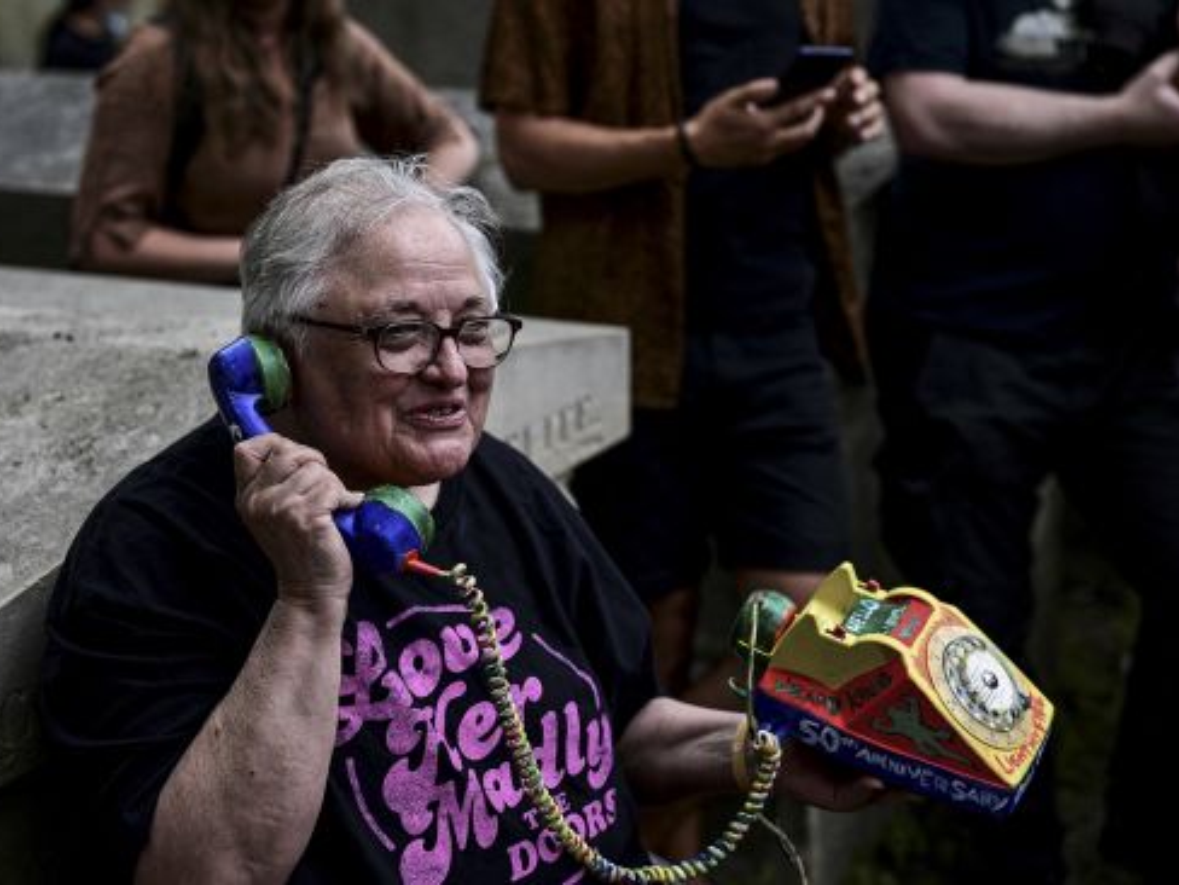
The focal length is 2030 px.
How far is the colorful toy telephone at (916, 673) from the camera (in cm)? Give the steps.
Opposite edges: (742, 611), (1046, 745)
True span parallel to the image plane ~ 37.1 cm
Span in pixels = sqrt((1046 - 742)**2 + (745 - 611)**2) = 332 px
Depth = focal length * true span / span in pixels = 2030 * 37.1 / 332 = 226.8 cm
